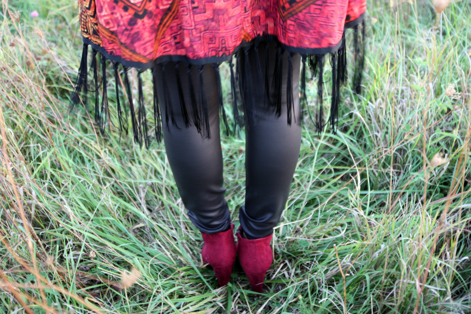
The vector from the fringe tassel @ (334, 94) to the red suede bootie @ (220, 254) has a length of 0.461 meters.
Of the fringe tassel @ (334, 94) and the red suede bootie @ (220, 254), the more remote from the camera is the red suede bootie.
From the viewpoint of this photo, point (125, 23) is 0.704 meters away.
Looking at point (350, 238) and point (281, 129), the camera sits closer to point (281, 129).
Relative to the camera, point (170, 86) sits at a depth of 0.814 meters.
